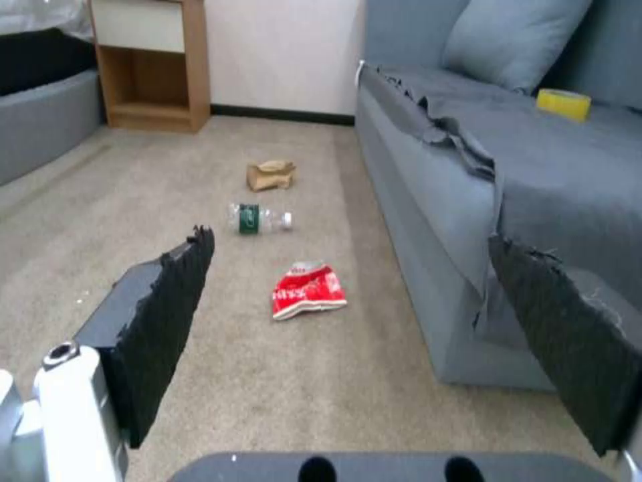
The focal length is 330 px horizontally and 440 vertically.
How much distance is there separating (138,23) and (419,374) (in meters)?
1.516

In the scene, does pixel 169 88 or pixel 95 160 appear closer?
pixel 95 160

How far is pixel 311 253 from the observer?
0.893 metres

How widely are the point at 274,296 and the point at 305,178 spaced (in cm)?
62.1

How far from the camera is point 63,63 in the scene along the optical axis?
4.175 ft

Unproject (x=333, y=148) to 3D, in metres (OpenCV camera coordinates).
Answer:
(0.055, -0.334, 1.563)

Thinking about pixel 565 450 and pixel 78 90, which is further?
pixel 78 90

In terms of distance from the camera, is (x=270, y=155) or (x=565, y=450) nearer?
(x=565, y=450)

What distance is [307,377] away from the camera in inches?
23.28

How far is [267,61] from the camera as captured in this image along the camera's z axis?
176.2 cm

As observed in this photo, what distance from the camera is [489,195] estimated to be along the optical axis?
445mm

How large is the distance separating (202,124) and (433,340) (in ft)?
4.755

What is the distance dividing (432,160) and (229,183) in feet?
2.591

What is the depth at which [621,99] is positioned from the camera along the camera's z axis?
95.5 cm

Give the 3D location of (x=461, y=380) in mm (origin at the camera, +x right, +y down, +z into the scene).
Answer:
(263, 196, 608)

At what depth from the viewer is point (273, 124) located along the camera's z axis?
1.781 m

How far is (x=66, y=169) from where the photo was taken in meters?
1.139

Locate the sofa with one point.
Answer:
(435,235)
